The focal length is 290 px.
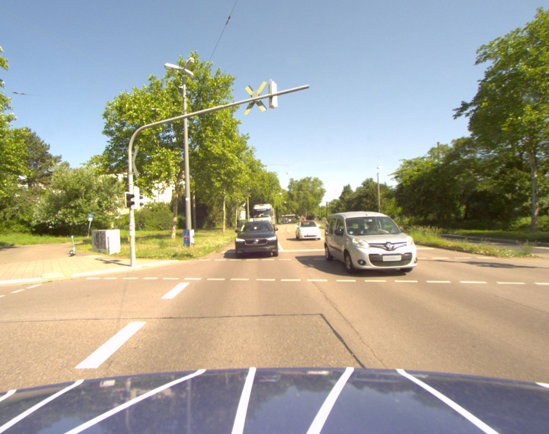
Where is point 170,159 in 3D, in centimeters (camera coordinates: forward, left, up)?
(1924, 721, 390)

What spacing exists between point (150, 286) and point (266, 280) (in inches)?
129

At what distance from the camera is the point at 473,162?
27201mm

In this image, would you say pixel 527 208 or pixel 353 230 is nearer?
pixel 353 230

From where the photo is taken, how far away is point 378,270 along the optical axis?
9.21m

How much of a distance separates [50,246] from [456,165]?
41.0m

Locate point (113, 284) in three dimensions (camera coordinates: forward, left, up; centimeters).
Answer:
(824, 488, -203)

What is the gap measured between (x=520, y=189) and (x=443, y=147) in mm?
10882

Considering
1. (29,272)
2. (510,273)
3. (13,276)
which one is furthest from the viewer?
(29,272)

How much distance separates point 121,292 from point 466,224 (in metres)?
32.8

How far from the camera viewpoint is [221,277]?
9036 millimetres

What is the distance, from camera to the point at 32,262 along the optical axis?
1446cm

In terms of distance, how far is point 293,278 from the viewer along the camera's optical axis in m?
8.55

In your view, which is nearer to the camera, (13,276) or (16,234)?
(13,276)

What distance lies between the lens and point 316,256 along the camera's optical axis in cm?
1335

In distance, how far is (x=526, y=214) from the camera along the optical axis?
26234mm

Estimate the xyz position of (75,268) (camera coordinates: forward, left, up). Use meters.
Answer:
(11.70, 8.63, -2.23)

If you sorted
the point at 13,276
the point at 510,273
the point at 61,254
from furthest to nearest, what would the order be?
the point at 61,254 > the point at 13,276 > the point at 510,273

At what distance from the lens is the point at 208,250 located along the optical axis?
15.6m

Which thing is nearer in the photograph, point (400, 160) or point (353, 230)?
point (353, 230)

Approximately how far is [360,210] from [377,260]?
6972cm

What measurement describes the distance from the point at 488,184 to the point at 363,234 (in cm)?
2353

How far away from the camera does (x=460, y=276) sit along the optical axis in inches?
324
